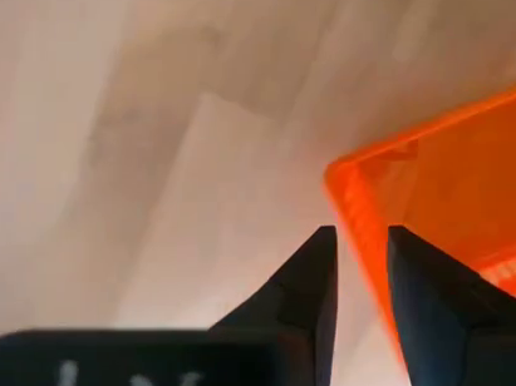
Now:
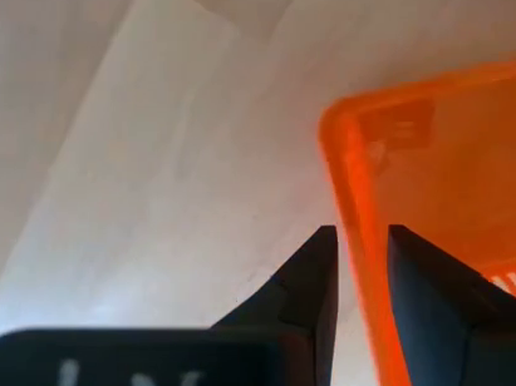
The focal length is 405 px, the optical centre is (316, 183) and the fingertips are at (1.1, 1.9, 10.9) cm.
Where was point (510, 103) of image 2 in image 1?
[467, 135]
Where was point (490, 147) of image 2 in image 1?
[458, 169]
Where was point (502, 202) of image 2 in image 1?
[478, 209]
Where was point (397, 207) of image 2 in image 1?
[395, 224]
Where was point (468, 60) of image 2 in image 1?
[431, 108]
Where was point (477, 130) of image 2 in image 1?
[446, 158]
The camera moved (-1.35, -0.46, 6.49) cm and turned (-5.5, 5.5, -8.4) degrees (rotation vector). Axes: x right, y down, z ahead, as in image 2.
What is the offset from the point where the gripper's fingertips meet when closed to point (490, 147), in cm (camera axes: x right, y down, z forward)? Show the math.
In image 1: (458, 169)
Lens distortion: small
Corrected for the turn = (458, 169) rotated by (5.5, -5.5, 8.4) degrees = (420, 149)
Disparity in x = 420 - 490 = -70 px
Pixels from centre = 420 - 316 = 104 px
Depth = (focal length * move right - pixels from centre * move ahead) / disparity = (405 * (-1.35) - 104 * 6.49) / (-70) = (-546.75 - 674.96) / (-70) = -1221.71 / (-70) = 17.5 cm
Right of the camera = (x - centre x) * depth / focal length = (490 - 316) * 17.5 / 405 = 7.5 cm
Down from the camera = (y - centre y) * depth / focal length = (147 - 183) * 17.5 / 405 = -1.6 cm
Offset = (right, down, depth) - fingertips = (7.5, -1.6, 17.5) - (1.1, 1.9, 10.9) = (6.4, -3.5, 6.6) cm
Between the fingers? no
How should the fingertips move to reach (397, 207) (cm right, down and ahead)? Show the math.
In image 1: (395, 224)
Lens distortion: small
Corrected for the turn = (395, 224) rotated by (5.5, -5.5, 8.4) degrees = (351, 193)
Disparity in x = 351 - 397 = -46 px
Pixels from centre = 351 - 316 = 35 px
Depth = (focal length * move right - pixels from centre * move ahead) / disparity = (405 * (-1.35) - 35 * 6.49) / (-46) = (-546.75 - 227.15) / (-46) = -773.9 / (-46) = 16.8 cm
Right of the camera = (x - centre x) * depth / focal length = (397 - 316) * 16.8 / 405 = 3.4 cm
Down from the camera = (y - centre y) * depth / focal length = (207 - 183) * 16.8 / 405 = 1.0 cm
Offset = (right, down, depth) - fingertips = (3.4, 1.0, 16.8) - (1.1, 1.9, 10.9) = (2.3, -0.9, 5.9) cm
Between the fingers? no
